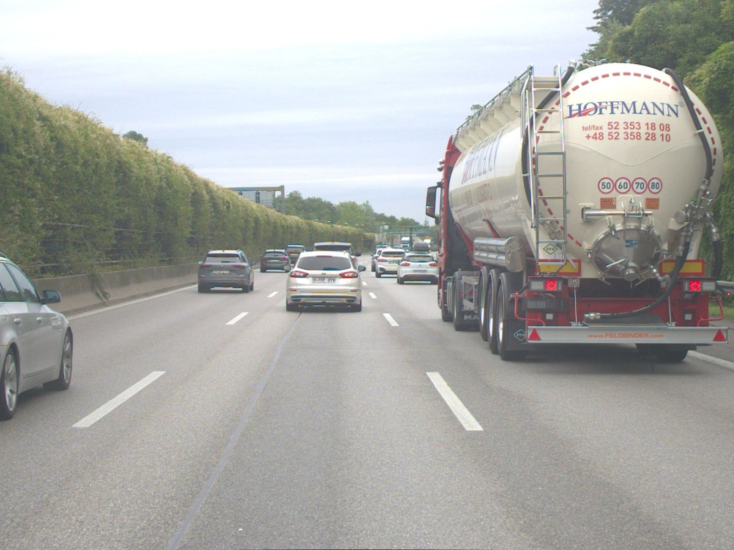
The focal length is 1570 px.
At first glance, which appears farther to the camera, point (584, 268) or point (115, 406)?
point (584, 268)

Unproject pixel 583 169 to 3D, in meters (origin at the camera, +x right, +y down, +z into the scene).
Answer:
(2.46, -1.18, 17.83)

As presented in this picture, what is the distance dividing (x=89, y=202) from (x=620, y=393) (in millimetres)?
24494

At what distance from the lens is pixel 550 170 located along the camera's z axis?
1809 cm

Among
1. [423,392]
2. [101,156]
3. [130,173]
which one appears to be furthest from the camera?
[130,173]

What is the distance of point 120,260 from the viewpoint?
4626cm

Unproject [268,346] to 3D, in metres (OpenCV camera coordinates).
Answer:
(-1.51, 1.09, 24.15)

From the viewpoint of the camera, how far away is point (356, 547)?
8.05 m

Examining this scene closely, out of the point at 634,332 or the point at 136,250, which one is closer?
the point at 634,332

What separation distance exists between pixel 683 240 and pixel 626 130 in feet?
4.59

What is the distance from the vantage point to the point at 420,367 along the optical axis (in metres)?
19.8

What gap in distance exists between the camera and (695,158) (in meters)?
17.7

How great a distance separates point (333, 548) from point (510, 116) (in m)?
15.4

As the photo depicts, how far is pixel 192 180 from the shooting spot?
63329 mm

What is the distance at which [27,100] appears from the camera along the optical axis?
3217cm

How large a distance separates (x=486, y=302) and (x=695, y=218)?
8685 millimetres

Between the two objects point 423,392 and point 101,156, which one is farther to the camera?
point 101,156

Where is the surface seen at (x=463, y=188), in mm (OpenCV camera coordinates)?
(1900, -1709, 31095)

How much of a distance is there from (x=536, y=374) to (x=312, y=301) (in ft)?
57.4

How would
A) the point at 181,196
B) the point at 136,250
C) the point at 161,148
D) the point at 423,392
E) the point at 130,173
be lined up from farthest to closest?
the point at 181,196 > the point at 161,148 > the point at 136,250 > the point at 130,173 > the point at 423,392

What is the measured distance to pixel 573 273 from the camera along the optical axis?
59.6 feet

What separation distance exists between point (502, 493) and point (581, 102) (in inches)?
337

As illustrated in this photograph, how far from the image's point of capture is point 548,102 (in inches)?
773
